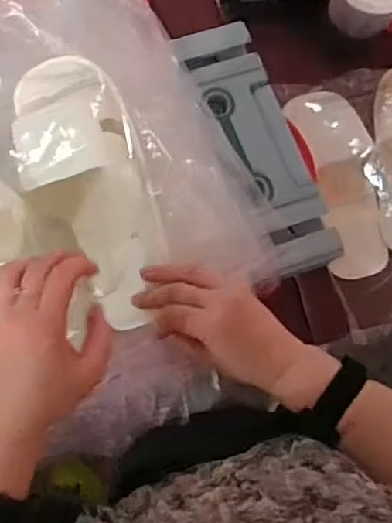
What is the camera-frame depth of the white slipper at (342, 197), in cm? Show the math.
Edge pixels: (317, 91), (371, 276)
Actual span across the line of sight ≈ 26.1 cm
Span in the image = √((371 − 317)² + (276 − 91)²) = 193 px
Focal length ≈ 610 px
Depth = focal length × actual span / span in the image = 610 × 26.1 / 193 = 82.5 cm
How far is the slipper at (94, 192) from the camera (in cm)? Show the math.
Edge pixels: (52, 58), (122, 330)
Actual span across the line of sight ≈ 27.4 cm
Span in the image = √((122 − 52)² + (330 − 58)²) = 281 px
Depth = focal length × actual span / span in the image = 610 × 27.4 / 281 = 59.5 cm
